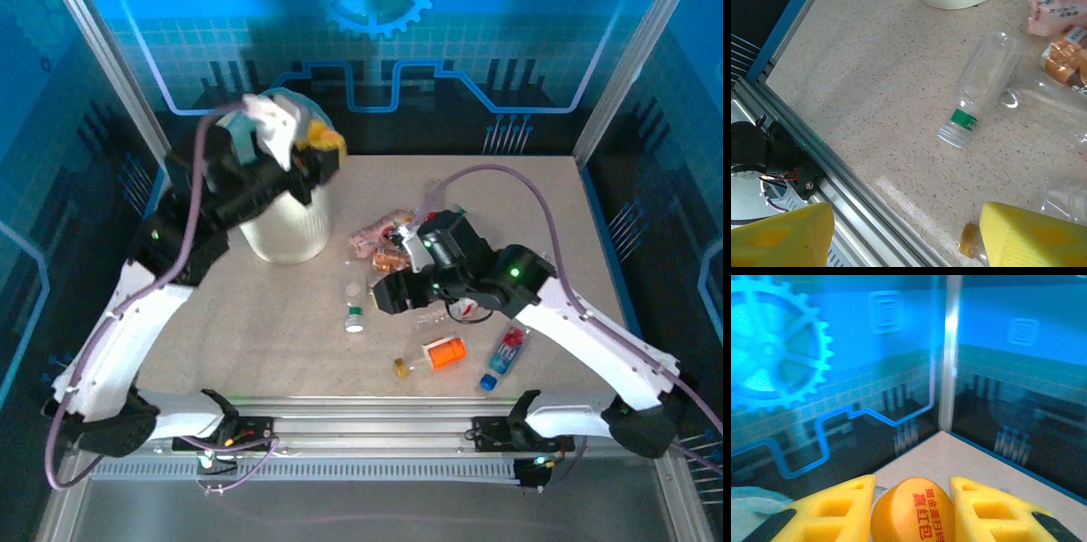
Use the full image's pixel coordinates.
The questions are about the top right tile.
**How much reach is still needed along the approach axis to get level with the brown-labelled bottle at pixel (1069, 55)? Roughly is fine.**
204 millimetres.

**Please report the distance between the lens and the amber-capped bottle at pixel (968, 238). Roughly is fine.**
283 millimetres.

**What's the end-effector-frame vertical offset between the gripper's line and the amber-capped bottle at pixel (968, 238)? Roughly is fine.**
Down by 176 millimetres.

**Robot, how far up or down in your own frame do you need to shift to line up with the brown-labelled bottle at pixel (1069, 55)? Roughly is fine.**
Up by 31 millimetres.

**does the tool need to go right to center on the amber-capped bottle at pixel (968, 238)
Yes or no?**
Yes.

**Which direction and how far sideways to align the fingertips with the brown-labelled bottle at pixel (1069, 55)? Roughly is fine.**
Right by 189 millimetres.

